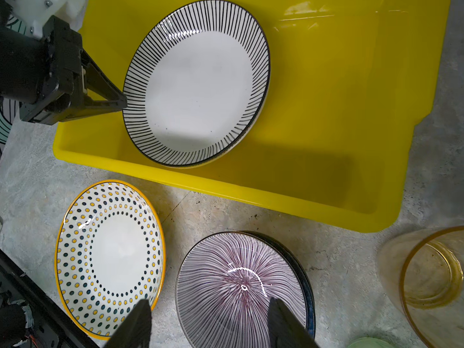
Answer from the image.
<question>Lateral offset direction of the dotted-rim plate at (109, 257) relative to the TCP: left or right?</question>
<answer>Left.</answer>
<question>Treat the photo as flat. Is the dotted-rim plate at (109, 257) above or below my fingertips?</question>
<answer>Above.</answer>
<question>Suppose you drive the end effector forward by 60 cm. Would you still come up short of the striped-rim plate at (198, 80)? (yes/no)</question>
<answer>No.</answer>
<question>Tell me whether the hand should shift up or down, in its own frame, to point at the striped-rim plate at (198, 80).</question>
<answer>Up.</answer>
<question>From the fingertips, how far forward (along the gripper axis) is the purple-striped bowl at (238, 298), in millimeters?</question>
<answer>92 mm.</answer>
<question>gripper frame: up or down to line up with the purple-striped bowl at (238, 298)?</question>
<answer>Down.</answer>
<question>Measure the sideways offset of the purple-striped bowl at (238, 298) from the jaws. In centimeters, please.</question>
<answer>Right by 3.4 cm.</answer>
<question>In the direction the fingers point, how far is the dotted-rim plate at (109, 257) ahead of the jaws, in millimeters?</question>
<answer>196 mm.</answer>
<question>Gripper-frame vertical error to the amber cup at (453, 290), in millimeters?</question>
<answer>Down by 80 mm.</answer>
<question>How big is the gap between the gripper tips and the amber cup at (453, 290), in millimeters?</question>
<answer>247 mm.</answer>
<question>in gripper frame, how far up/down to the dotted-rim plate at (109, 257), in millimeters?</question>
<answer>Down by 158 mm.</answer>
